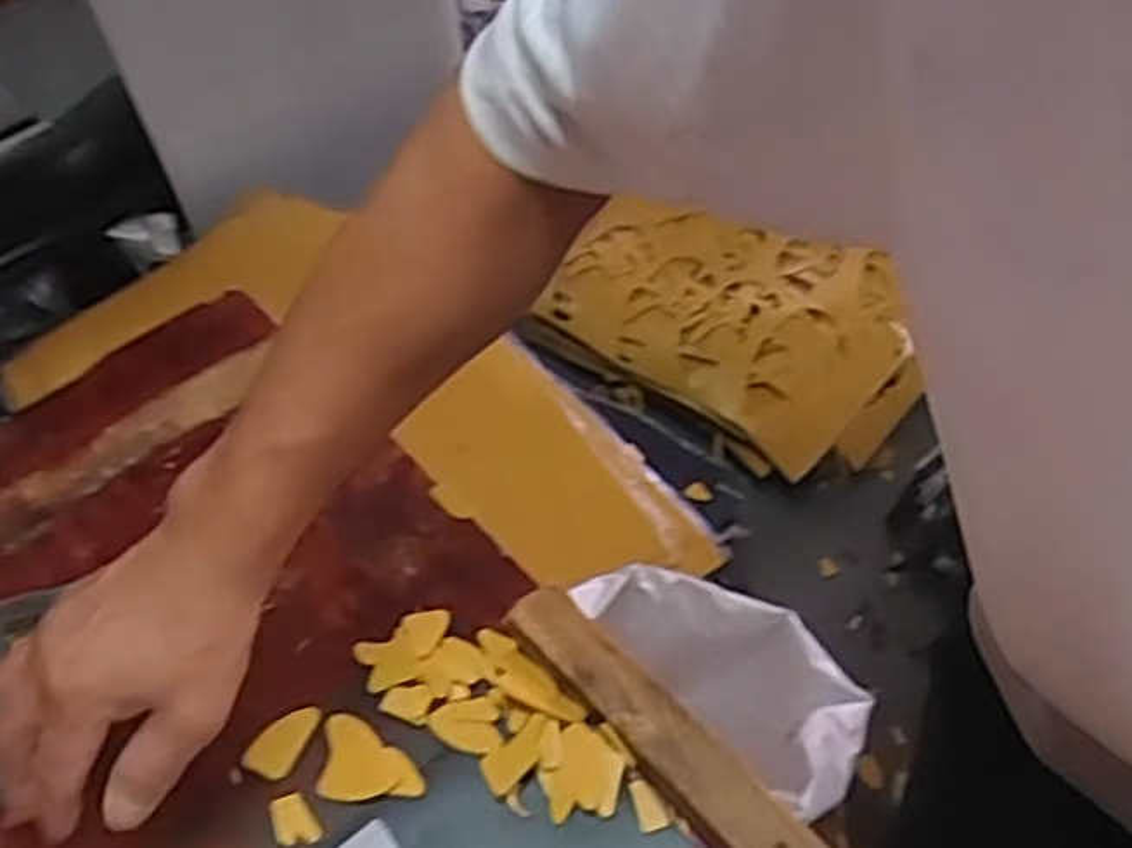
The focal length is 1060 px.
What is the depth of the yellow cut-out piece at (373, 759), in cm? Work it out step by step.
Opposite edges: (317, 782), (424, 783)
True span: about 5.4 cm
Apparent span = sqrt((424 - 317)^2 + (783 - 782)^2) = 107 px
Distance = focal length * true span / apparent span = 1060 * 5.4 / 107 = 53.5 cm
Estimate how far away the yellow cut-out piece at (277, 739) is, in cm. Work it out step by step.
Opposite edges: (310, 706), (264, 779)
True span: about 4.3 cm
Apparent span = sqrt((310 - 264)^2 + (779 - 706)^2) = 86 px
Distance = focal length * true span / apparent span = 1060 * 4.3 / 86 = 53.0 cm
